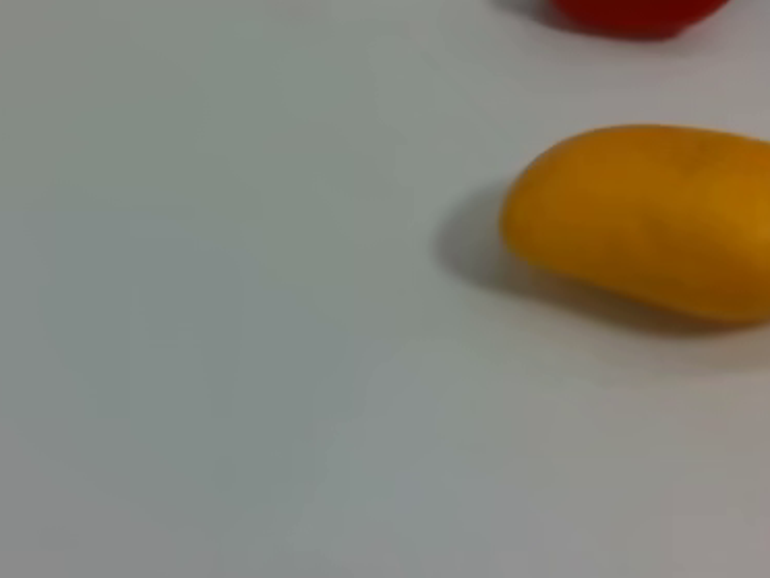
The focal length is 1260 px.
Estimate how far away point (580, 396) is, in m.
0.413
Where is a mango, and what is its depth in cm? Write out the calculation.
Pixel: (721, 226)
Edge pixels: (674, 308), (719, 132)
Size in the image = √((719 - 674)² + (308 - 132)²) = 182 px
Actual size ≈ 6.1 cm
Depth = focal length · actual size / size in the image = 1260 · 6.1 / 182 = 42.2 cm
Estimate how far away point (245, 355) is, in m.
0.432
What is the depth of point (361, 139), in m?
0.498
